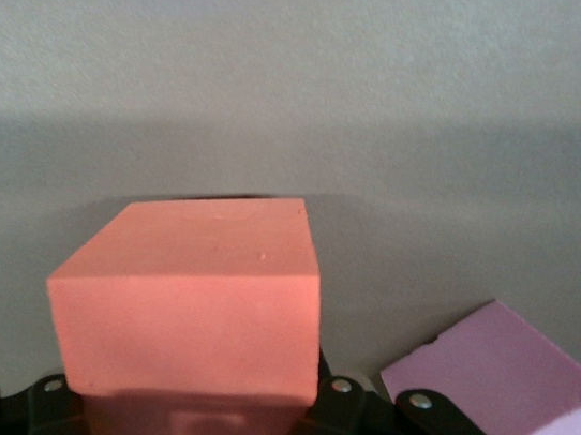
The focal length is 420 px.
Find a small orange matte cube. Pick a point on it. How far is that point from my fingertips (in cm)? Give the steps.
Where the fingertips would meet: at (215, 356), depth ≈ 16.4 cm
Small orange matte cube: at (191, 296), depth ≈ 9.3 cm
Ahead = object depth − fingertip depth = 9.3 − 16.4 = -7.1 cm
Right of the fingertips ≈ -0.1 cm
Down from the fingertips ≈ -4.1 cm
Straight-line distance = √(ahead² + right² + down²) = √((-7.1)² + (-0.1)² + (-4.1)²) = 8.2 cm
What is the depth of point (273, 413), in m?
0.104
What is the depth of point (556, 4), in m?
0.150
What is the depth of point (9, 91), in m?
0.161
